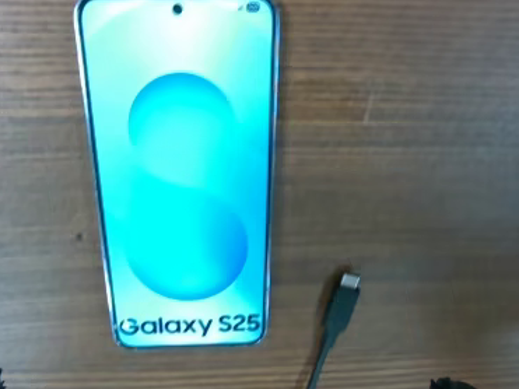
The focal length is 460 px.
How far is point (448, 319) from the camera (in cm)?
22.8
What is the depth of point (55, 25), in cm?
16.1
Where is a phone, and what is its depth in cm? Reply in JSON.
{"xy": [178, 51], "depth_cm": 16.0}
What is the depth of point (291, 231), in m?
0.201
